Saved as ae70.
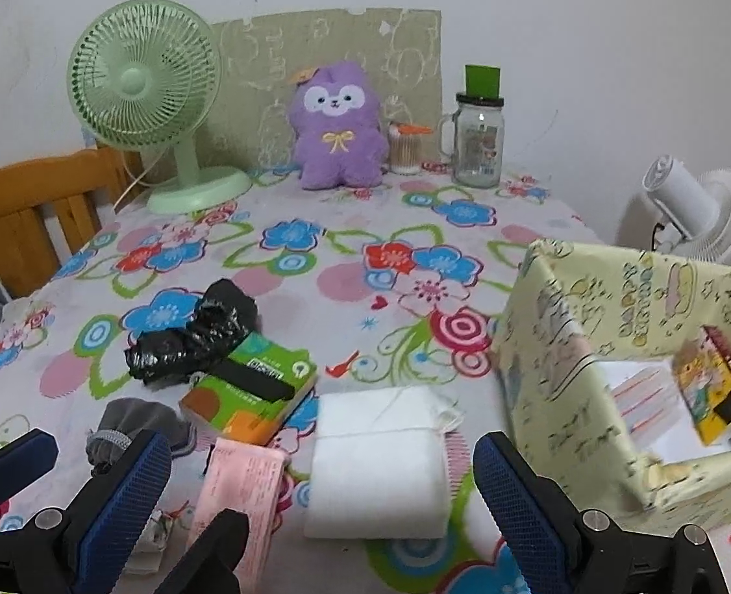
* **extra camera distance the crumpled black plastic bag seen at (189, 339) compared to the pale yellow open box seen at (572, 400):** 12.3 centimetres
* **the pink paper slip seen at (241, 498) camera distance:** 17.7 centimetres
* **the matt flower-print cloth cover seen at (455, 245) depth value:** 43.2 centimetres
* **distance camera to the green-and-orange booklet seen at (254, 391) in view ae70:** 22.8 centimetres
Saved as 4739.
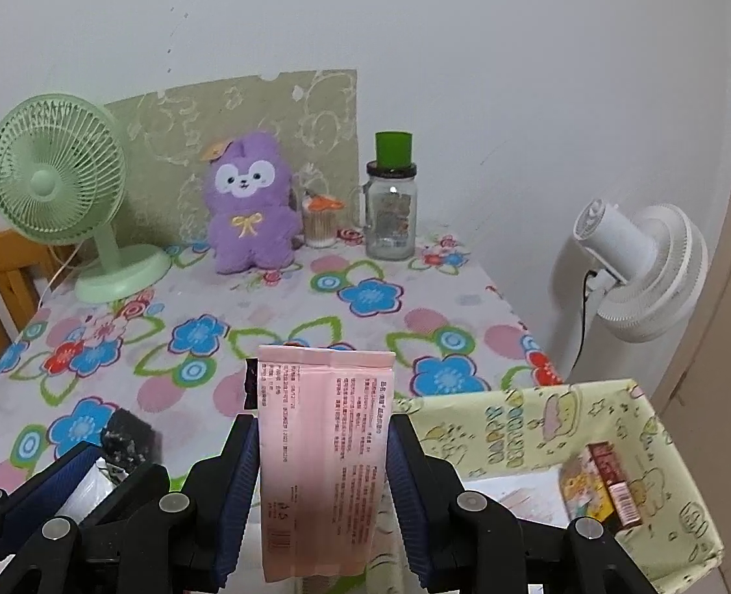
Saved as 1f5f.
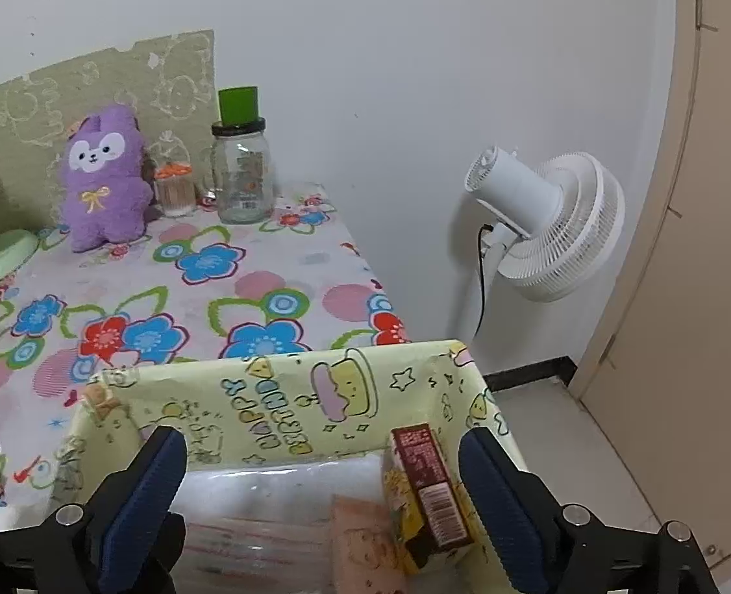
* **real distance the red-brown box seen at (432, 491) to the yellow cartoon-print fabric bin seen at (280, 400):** 9.1 centimetres
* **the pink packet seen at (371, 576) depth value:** 16.3 centimetres
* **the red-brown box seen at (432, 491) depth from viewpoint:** 17.7 centimetres
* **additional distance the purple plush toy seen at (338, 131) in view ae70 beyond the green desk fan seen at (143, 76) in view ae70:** 16.9 centimetres
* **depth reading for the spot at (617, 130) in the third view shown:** 79.6 centimetres
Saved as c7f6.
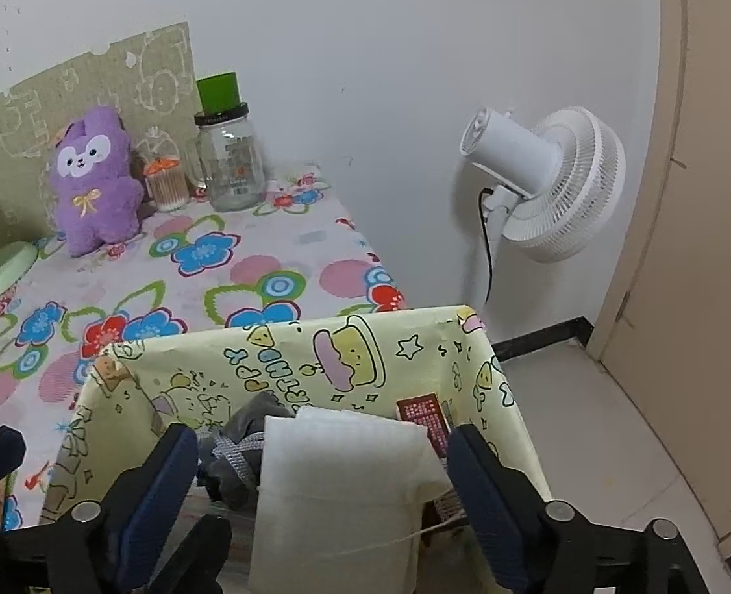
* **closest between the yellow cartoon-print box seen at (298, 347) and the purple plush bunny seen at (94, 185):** the yellow cartoon-print box
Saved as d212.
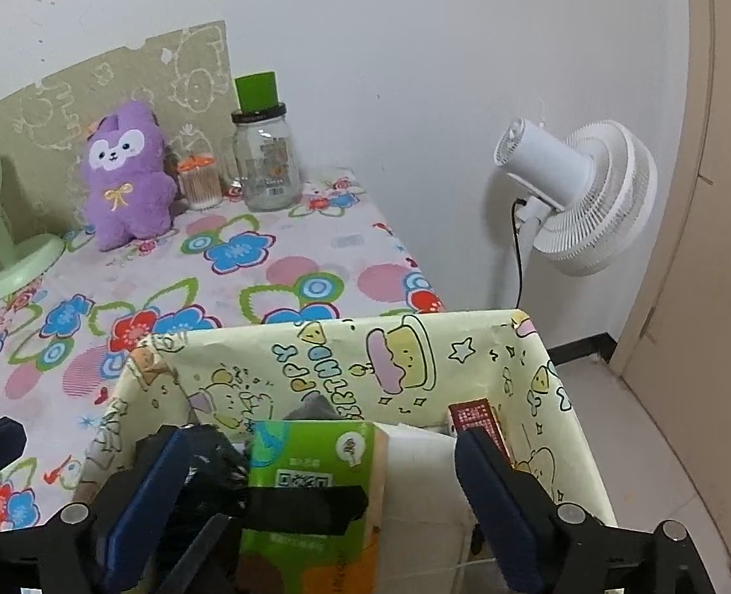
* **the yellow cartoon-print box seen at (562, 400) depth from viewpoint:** 14.5 centimetres
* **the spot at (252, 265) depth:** 42.6 centimetres
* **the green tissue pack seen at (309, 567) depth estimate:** 11.6 centimetres
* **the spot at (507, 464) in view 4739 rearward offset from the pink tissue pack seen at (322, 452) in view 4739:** 15.2 centimetres
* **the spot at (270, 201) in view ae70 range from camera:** 55.6 centimetres
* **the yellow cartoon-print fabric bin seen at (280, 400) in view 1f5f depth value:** 19.9 centimetres
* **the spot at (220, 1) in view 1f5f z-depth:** 46.5 centimetres
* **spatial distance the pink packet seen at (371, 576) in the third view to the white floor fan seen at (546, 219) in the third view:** 62.1 centimetres
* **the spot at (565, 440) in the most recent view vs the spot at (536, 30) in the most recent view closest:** the spot at (565, 440) in the most recent view
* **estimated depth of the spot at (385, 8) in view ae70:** 55.0 centimetres
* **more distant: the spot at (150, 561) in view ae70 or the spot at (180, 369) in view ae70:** the spot at (180, 369) in view ae70
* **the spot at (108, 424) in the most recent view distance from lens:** 13.9 centimetres
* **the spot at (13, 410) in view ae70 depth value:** 23.1 centimetres
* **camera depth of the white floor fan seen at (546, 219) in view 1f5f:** 63.0 centimetres
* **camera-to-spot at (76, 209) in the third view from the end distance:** 44.8 centimetres
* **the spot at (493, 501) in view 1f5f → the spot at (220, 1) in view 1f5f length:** 68.2 centimetres
